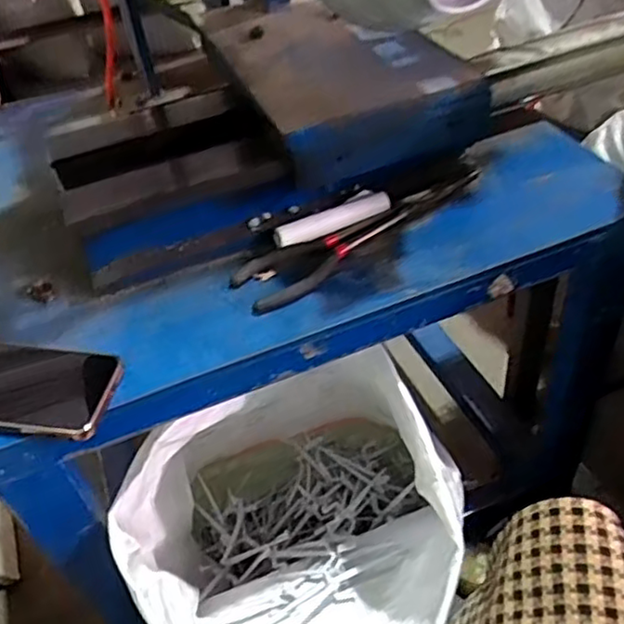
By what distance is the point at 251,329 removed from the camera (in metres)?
0.551

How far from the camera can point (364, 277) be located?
58.8 cm

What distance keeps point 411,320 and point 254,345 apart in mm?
145

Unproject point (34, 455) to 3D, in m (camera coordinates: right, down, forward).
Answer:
(-0.213, 0.110, 0.510)

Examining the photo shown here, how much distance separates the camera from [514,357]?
985 mm

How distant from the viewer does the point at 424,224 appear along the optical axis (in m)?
0.627

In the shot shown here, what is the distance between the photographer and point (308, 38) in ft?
2.236

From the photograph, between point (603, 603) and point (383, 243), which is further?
point (383, 243)

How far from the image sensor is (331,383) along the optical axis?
107.4 centimetres

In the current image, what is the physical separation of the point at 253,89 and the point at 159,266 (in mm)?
187

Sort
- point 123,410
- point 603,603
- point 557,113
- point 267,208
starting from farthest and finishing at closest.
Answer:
point 557,113, point 267,208, point 123,410, point 603,603

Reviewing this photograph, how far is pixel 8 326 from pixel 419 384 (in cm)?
88.7

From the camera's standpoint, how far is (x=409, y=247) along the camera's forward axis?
606 mm

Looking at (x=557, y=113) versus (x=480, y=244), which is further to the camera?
(x=557, y=113)

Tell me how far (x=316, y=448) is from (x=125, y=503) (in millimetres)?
431

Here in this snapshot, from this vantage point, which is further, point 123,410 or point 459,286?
point 459,286

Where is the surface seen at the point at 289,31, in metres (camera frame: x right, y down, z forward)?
(-0.024, -0.294, 0.694)

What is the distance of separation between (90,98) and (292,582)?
2.314 ft

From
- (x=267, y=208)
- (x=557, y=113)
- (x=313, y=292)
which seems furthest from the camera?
(x=557, y=113)

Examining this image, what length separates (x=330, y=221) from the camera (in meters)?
0.616

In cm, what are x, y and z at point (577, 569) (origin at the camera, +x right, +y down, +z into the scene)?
(15.9, 15.4, 39.7)

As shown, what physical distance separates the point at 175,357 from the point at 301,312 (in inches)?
4.30

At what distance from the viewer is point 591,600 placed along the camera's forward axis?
1.261 ft
